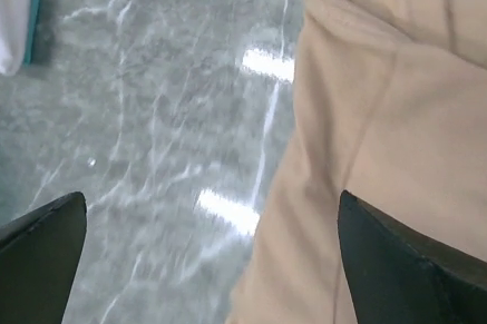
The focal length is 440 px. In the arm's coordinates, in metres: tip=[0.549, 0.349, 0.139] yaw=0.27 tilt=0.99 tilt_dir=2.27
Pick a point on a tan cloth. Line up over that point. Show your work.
Tan cloth: at (435, 59)
Spot straight below the gripper: (330, 179)
Offset right in the picture ≈ 0.054 m
Offset up in the picture ≈ 0.062 m
Picture right, in the arm's axes = (cos(yaw), sin(yaw)) = (cos(0.27), sin(0.27)) = (0.964, 0.267)
Picture up, in the arm's axes = (-sin(yaw), cos(yaw)) = (-0.267, 0.964)
Move = offset right × picture right + offset up × picture up = 0.054 × (0.964, 0.267) + 0.062 × (-0.267, 0.964) = (0.036, 0.074) m
Goal = tip + move = (0.549, 0.349) + (0.036, 0.074) = (0.585, 0.423) m
Length of the move = √(0.036² + 0.074²) = 0.082 m
Lined up before the move (within 0.02 m)? 0.082 ≥ 0.02, so no
